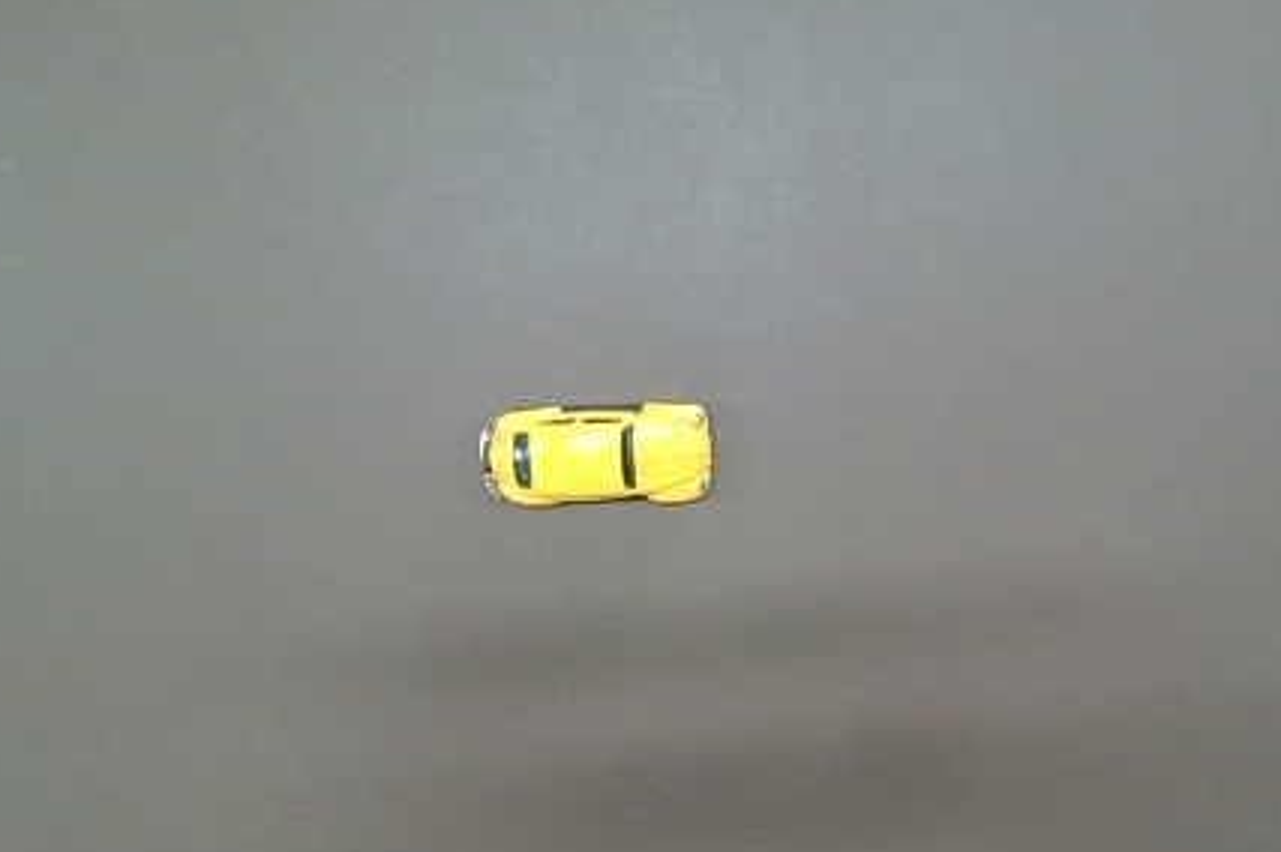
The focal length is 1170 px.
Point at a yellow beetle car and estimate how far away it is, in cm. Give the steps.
Position in the image: (595, 457)
Edges: (484, 457), (715, 451)
Apparent size = sqrt((715 - 484)^2 + (457 - 451)^2) = 231 px
True size ≈ 10.9 cm
Distance = focal length * true size / apparent size = 1170 * 10.9 / 231 = 55.2 cm
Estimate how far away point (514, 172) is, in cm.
54.4
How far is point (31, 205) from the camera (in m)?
0.548
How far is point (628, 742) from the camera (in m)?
0.601
